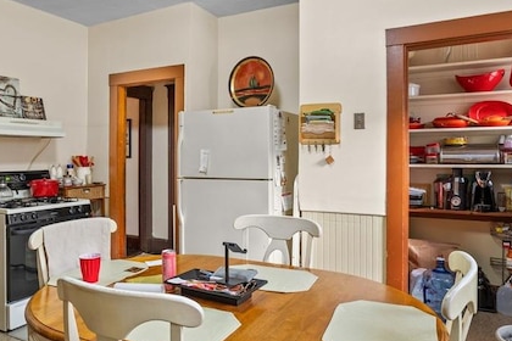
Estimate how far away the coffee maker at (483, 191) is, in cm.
339.3
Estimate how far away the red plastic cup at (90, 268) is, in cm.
156.5
